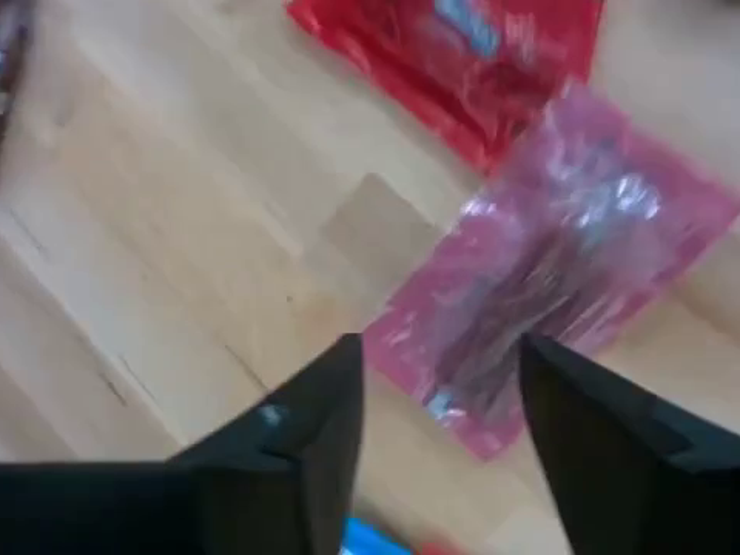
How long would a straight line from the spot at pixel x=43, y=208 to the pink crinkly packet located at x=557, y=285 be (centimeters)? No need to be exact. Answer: 22 centimeters
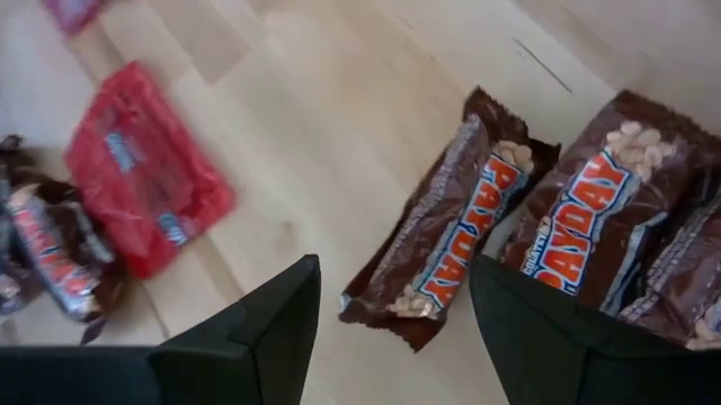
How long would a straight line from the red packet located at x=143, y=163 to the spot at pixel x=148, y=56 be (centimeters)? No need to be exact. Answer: 7 centimeters
